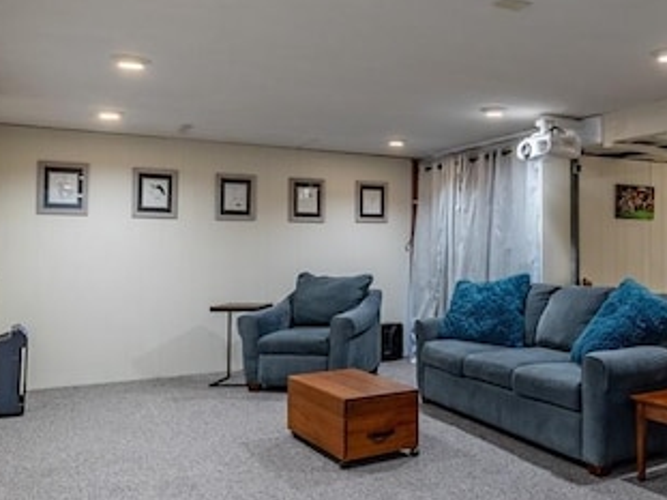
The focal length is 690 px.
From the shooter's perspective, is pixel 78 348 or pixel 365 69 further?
pixel 78 348

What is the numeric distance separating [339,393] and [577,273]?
268cm

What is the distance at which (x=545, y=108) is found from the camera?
188 inches

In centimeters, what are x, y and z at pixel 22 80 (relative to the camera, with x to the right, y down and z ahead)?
(-176, -98, 457)

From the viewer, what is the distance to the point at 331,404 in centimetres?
367

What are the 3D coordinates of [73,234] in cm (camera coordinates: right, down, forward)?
(-206, -10, 622)

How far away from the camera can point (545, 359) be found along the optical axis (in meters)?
4.07

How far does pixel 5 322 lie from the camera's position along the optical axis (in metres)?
6.06

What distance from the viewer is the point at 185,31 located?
3467 mm

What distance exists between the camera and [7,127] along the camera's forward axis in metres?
6.11

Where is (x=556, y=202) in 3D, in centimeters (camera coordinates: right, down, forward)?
(180, -38, 541)

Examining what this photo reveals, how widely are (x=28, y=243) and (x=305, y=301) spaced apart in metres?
2.19

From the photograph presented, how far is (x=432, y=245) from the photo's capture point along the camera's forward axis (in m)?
6.86

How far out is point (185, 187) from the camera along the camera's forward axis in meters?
6.56

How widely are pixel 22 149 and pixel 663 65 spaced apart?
489 centimetres

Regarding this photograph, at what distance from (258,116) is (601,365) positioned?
326 cm

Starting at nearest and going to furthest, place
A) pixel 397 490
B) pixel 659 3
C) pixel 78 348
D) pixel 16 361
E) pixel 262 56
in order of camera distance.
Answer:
pixel 659 3 < pixel 397 490 < pixel 262 56 < pixel 16 361 < pixel 78 348

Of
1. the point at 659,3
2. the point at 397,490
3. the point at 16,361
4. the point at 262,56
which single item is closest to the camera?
the point at 659,3

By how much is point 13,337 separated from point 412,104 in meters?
3.10

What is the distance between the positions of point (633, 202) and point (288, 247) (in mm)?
3261

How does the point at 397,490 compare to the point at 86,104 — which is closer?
the point at 397,490

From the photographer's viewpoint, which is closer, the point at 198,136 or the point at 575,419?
the point at 575,419

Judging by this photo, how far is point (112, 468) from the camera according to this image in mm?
3785
